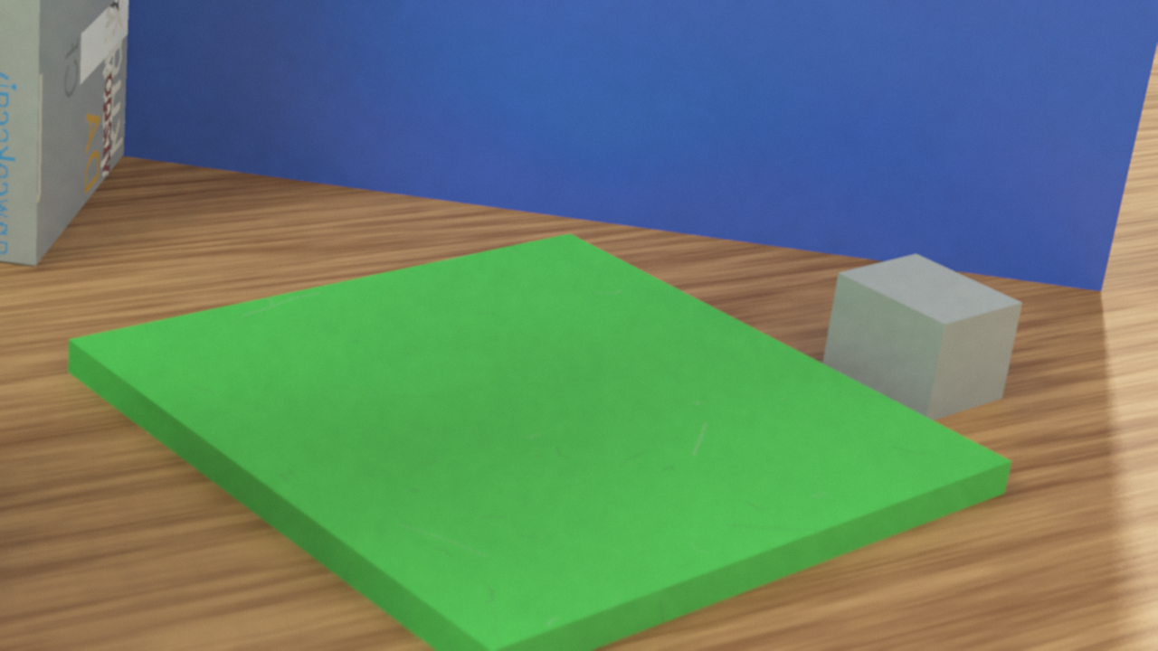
> Tell me the distance between the camera and the block near <922, 334>. Round it. Don't use digits.
Fourteen inches.
> The tile near <533, 442> and the block near <922, 334>: distance? Round it. Don't use digits.
Three inches.
> Could you estimate how far the tile near <533, 442> is from the camera? Round it. Don't use digits.
Thirteen inches.
> How much distance separates the camera from the spot at pixel <97, 633>? Round it. Don't use digits.
Eleven inches.
> How far apart are the spot at pixel <246, 400> and the spot at pixel <675, 117> in real space, point to point? Round it. Don't use digits.
Five inches.
> Please identify which of the spot at pixel <246, 400> and the spot at pixel <675, 117> is nearest the camera.
The spot at pixel <246, 400>.
